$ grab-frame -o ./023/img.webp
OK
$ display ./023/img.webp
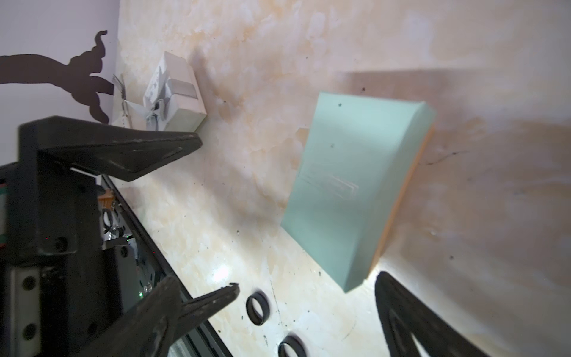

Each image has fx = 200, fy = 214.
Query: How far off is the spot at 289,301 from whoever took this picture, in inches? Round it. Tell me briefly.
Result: I'd say 6 inches.
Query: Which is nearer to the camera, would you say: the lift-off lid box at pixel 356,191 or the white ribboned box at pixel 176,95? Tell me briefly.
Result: The lift-off lid box, by the look of it.
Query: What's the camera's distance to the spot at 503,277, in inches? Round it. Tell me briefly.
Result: 3 inches, roughly.
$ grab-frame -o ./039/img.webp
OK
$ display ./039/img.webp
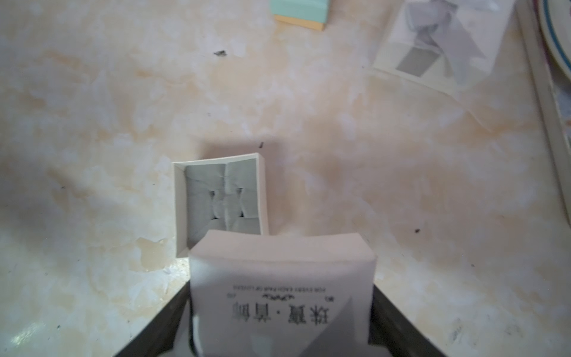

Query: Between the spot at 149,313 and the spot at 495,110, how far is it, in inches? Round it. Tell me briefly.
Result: I get 14 inches.
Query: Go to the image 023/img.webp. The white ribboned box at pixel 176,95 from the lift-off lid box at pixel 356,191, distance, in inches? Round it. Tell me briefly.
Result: About 8 inches.
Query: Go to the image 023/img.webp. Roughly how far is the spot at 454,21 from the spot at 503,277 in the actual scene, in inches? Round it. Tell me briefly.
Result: Somewhere around 4 inches.
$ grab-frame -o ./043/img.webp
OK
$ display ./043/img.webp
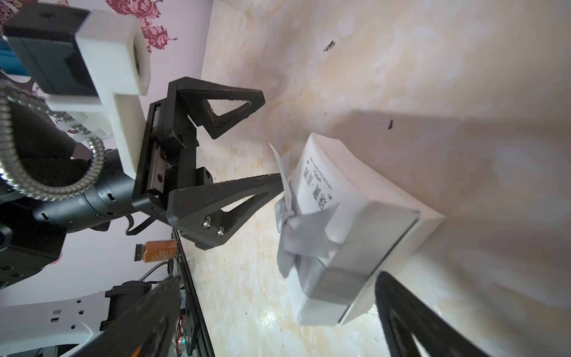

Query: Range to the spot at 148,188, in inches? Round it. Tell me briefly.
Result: The spot at 148,188 sits about 6 inches away.
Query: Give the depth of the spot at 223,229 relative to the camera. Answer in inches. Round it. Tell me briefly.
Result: Roughly 6 inches from the viewpoint.
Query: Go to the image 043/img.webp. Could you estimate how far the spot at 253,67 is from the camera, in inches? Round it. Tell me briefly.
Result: I'd say 12 inches.
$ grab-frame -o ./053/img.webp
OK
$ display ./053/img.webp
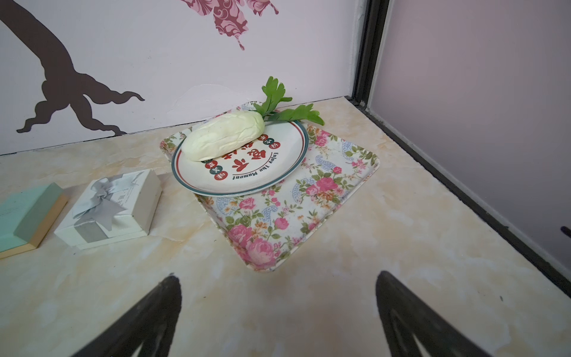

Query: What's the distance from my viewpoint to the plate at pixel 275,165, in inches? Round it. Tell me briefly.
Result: I'd say 11 inches.
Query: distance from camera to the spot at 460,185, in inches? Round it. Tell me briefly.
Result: The camera is 12 inches from the spot at 460,185.
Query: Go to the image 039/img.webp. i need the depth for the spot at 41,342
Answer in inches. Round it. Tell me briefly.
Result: 8 inches or so.
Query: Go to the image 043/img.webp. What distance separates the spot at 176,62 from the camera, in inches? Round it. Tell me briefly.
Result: 25 inches, roughly.
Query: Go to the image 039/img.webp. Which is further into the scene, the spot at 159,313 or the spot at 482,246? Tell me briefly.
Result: The spot at 482,246 is the farther one.
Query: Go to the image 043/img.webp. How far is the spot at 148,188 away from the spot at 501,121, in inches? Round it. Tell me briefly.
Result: Approximately 8 inches.
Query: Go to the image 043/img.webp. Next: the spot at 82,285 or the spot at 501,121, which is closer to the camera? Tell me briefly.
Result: the spot at 501,121
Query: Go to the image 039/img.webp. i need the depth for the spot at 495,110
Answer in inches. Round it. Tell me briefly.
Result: I'd say 7 inches.
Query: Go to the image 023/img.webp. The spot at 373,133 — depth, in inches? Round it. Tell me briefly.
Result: About 3 inches from the camera.
